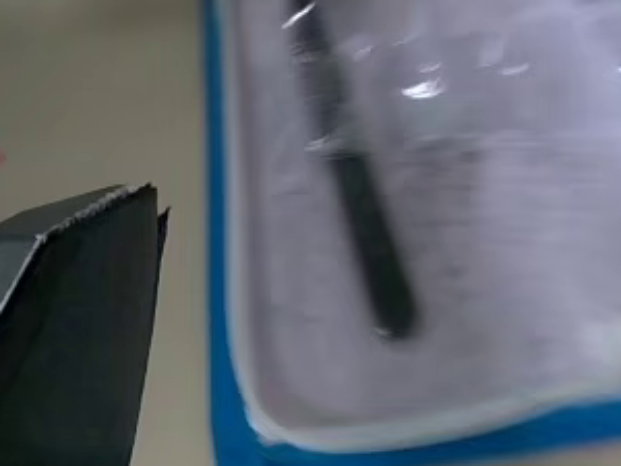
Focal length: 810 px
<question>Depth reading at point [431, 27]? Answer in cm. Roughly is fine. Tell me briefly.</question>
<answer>That's 20 centimetres.</answer>
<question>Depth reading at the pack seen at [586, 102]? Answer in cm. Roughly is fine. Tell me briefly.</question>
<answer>That's 18 centimetres.</answer>
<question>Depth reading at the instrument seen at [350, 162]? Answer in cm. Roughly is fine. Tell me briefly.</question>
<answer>That's 18 centimetres.</answer>
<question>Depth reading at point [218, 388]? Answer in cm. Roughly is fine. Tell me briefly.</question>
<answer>That's 16 centimetres.</answer>
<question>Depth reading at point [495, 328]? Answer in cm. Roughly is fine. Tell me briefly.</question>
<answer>That's 16 centimetres.</answer>
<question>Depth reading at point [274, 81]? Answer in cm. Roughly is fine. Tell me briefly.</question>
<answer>That's 19 centimetres.</answer>
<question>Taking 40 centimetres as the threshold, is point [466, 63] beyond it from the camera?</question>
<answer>no</answer>
